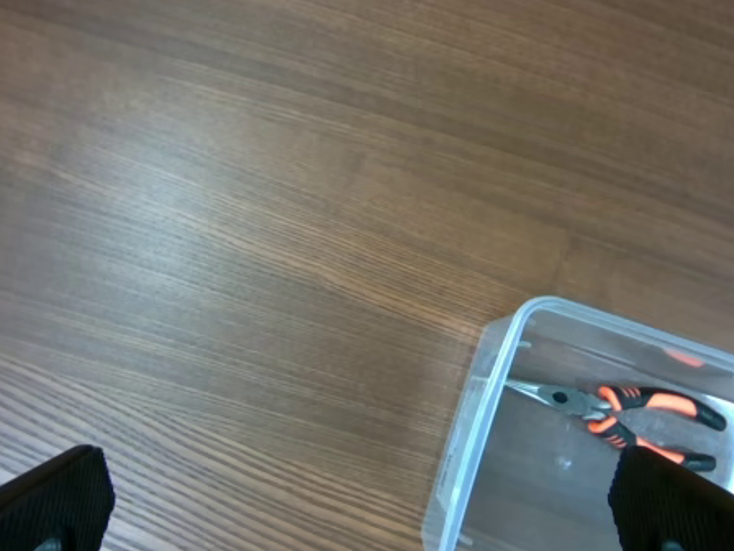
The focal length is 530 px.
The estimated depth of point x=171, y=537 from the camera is 34.9cm.
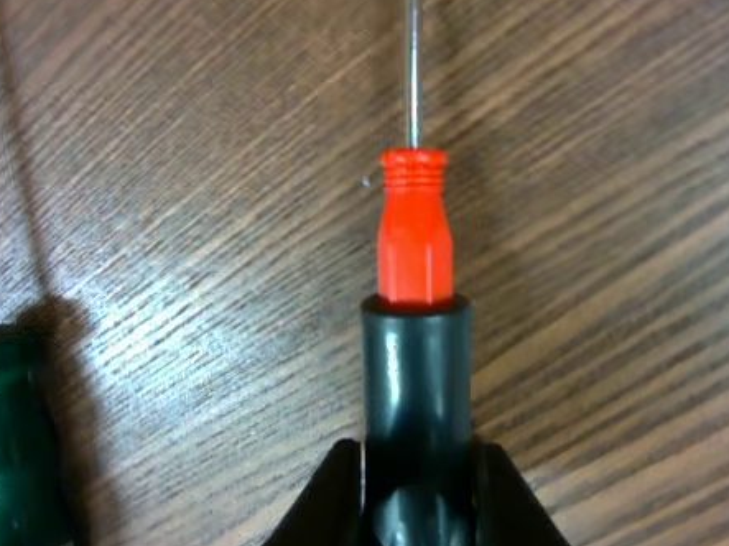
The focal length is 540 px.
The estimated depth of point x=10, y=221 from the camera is 11.4cm.
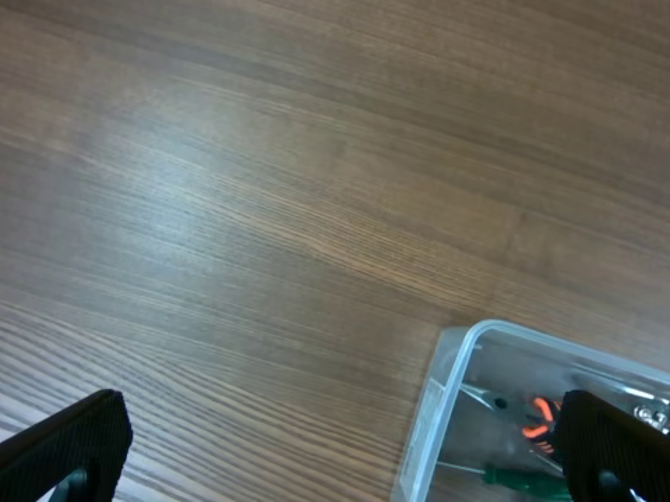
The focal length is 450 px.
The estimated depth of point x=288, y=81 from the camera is 39.0cm.
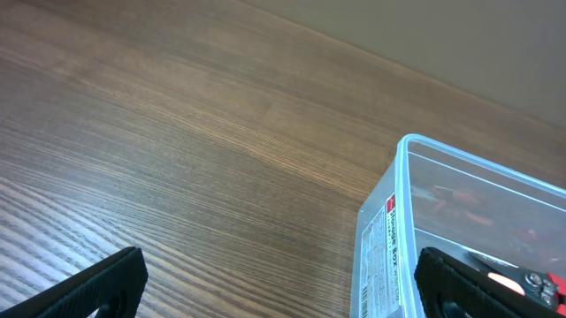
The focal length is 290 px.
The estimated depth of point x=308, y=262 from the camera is 23.8cm.
